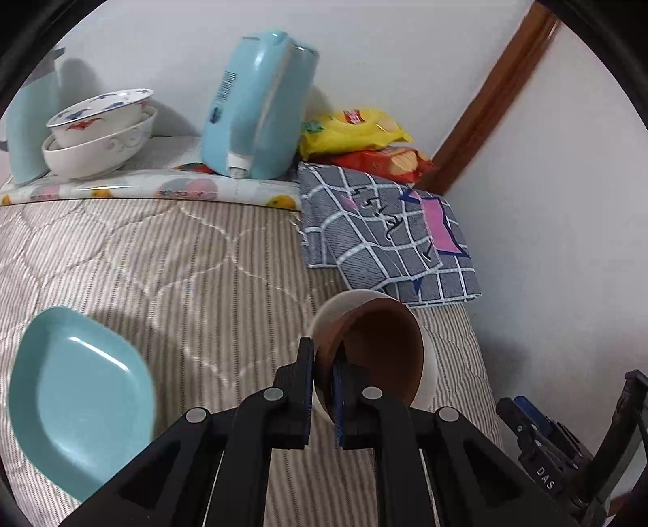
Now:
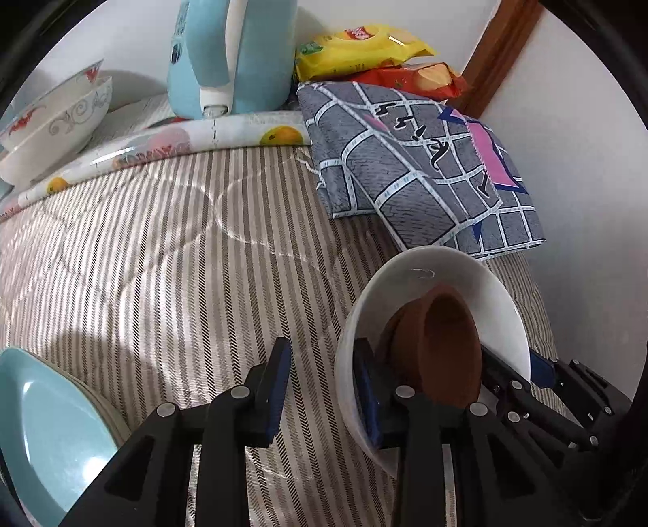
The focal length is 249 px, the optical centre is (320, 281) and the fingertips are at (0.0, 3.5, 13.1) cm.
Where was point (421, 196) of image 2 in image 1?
[367, 259]
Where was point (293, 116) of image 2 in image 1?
[293, 188]
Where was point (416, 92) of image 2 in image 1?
[386, 176]
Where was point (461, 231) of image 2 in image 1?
[394, 284]
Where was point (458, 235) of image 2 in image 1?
[397, 287]
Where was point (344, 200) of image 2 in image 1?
[318, 256]
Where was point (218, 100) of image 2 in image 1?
[241, 164]
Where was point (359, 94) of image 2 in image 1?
[341, 178]
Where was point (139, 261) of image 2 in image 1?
[174, 272]
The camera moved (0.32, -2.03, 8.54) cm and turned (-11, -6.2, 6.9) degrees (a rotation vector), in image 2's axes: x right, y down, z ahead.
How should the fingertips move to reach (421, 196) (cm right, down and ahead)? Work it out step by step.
In image 1: (367, 259)
Lens distortion: too large to triangulate
Depth by eye ≈ 13.2 cm
Right of the camera ≈ 6.0 cm
Down from the camera ≈ -5.0 cm
Offset = (right, down, depth) − fingertips = (6.0, -5.0, 13.2) − (0.0, 3.5, 13.1) = (6.0, -8.5, 0.1) cm
If I closed now, would that point be between the fingertips? no
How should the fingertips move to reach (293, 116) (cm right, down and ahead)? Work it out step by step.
In image 1: (293, 188)
Lens distortion: too large to triangulate
Depth by eye ≈ 18.8 cm
Right of the camera ≈ -2.4 cm
Down from the camera ≈ -14.9 cm
Offset = (right, down, depth) − fingertips = (-2.4, -14.9, 18.8) − (0.0, 3.5, 13.1) = (-2.4, -18.4, 5.7) cm
If I closed now, would that point be between the fingertips? no
